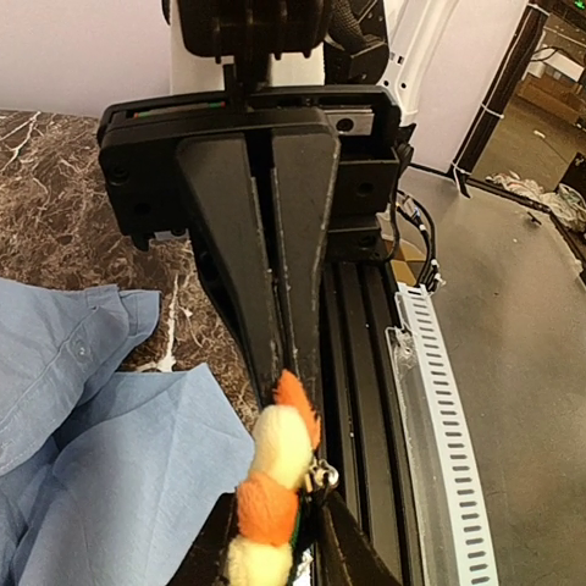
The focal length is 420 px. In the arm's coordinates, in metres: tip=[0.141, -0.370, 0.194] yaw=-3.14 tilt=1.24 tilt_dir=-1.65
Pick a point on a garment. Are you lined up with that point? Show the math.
Garment: pixel (38, 470)
Spot straight below the gripper: (270, 513)
Gap right in the image ~ -0.113 m
Gap up in the image ~ 0.052 m
Image right, in the arm's axes = (cos(yaw), sin(yaw)) = (cos(-3.14), sin(-3.14)) = (-1.000, -0.002)
Image up, in the arm's axes = (-sin(yaw), cos(yaw)) = (0.002, -1.000)
Move = gap right * image right + gap up * image up = -0.113 * (-1.000, -0.002) + 0.052 * (0.002, -1.000) = (0.113, -0.052) m
New position = tip + move = (0.141, -0.370) + (0.113, -0.052) = (0.254, -0.422) m
Distance to move = sqrt(0.113**2 + (-0.052)**2) = 0.124 m
Lined up (within 0.02 m)? 0.124 >= 0.02, so no
